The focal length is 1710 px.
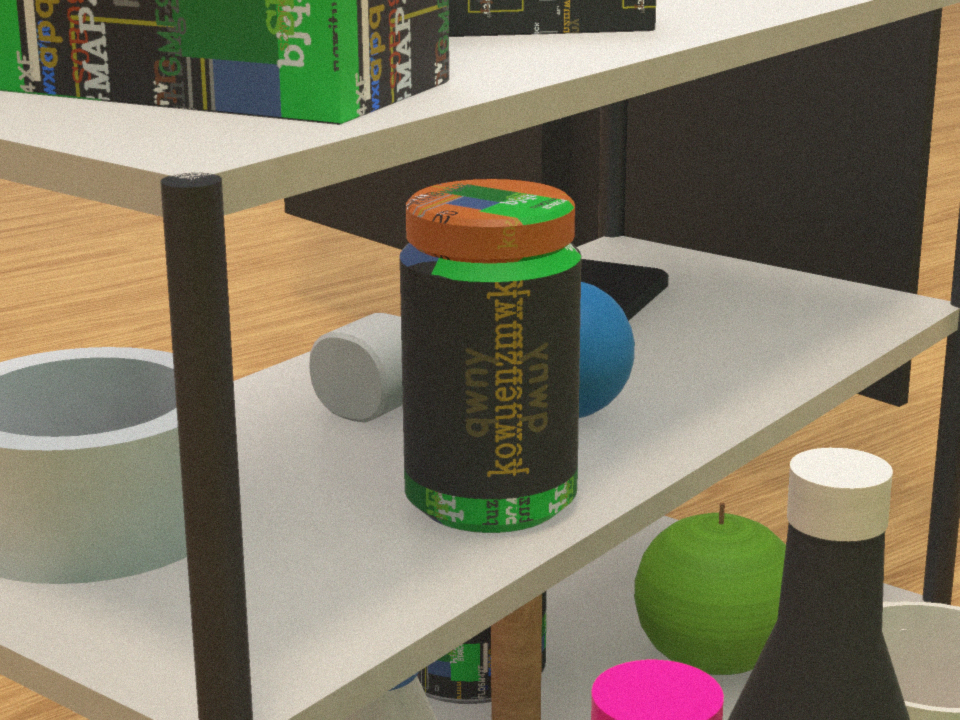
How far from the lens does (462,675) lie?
78.8 cm

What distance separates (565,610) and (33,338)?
0.603m

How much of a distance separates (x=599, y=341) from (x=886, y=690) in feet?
0.653

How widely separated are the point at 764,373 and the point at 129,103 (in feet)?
1.136

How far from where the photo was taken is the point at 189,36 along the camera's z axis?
1.579 feet

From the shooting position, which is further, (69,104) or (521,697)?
(521,697)

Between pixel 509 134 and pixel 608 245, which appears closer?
pixel 608 245

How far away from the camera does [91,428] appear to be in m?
0.639

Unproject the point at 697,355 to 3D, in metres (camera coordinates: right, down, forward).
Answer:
(0.098, -0.002, 0.769)

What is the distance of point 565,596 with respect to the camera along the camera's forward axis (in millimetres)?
897

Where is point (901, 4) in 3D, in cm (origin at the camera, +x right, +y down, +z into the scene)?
(17.5, -14.7, 70.7)

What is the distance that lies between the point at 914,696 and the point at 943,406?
16.5 cm

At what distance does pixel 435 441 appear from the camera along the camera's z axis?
1.929 ft

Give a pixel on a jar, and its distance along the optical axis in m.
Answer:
[490, 353], 0.570 m

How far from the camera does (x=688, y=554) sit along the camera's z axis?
2.605ft

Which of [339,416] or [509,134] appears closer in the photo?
[339,416]

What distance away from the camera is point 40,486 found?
0.553 m

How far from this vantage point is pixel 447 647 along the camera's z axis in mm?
542
